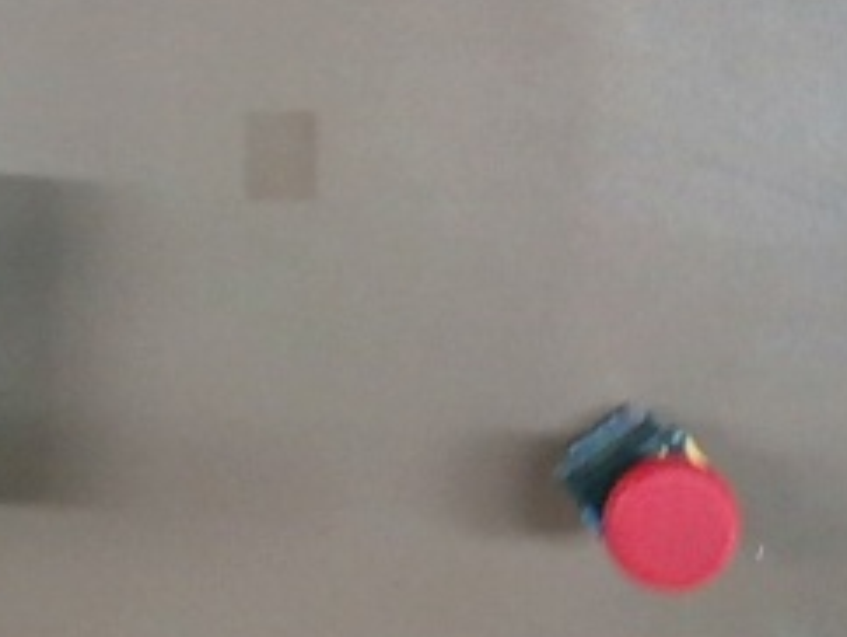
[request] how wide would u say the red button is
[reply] Something like 39 mm.
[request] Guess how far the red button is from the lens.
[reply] Maybe 381 mm.
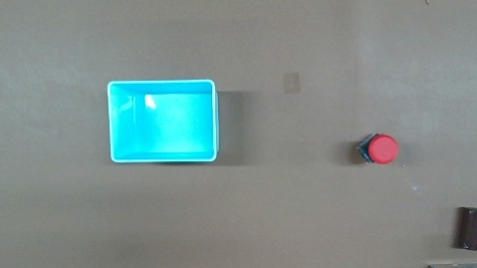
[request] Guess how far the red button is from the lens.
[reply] Maybe 504 mm.
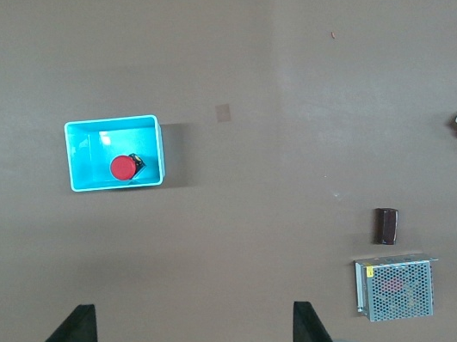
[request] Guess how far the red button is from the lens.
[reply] Maybe 507 mm.
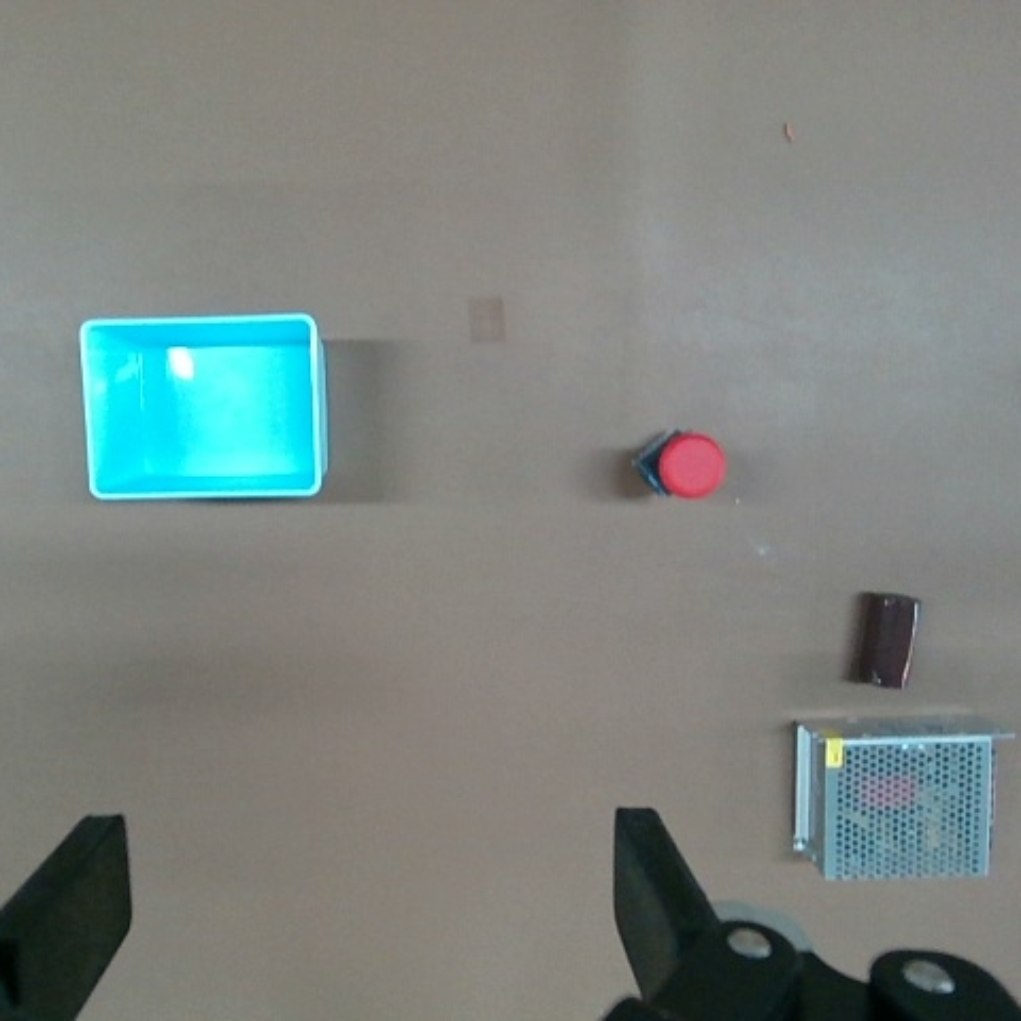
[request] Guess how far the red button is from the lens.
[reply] Maybe 484 mm.
